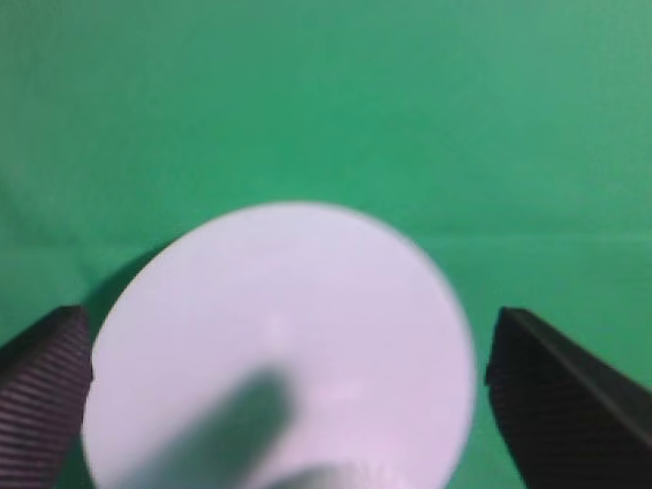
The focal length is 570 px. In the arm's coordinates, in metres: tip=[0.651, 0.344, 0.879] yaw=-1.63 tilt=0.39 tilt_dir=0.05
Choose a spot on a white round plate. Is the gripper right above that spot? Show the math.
White round plate: at (306, 278)
Where the gripper would land: (299, 302)
Error right in the picture: about 0.003 m
Error up in the picture: about 0.008 m
Picture right, in the arm's axes = (cos(yaw), sin(yaw)) = (cos(-1.63), sin(-1.63)) = (-0.059, -0.998)
Picture up, in the arm's axes = (-sin(yaw), cos(yaw)) = (0.998, -0.059)
Move = error right * picture right + error up * picture up = 0.003 * (-0.059, -0.998) + 0.008 * (0.998, -0.059) = (0.008, -0.003) m
Goal = tip + move = (0.651, 0.344) + (0.008, -0.003) = (0.659, 0.341) m
Distance to move = sqrt(0.008^2 + (-0.003)^2) = 0.009 m
Lined up (within 0.02 m)? 0.009 < 0.02, so yes
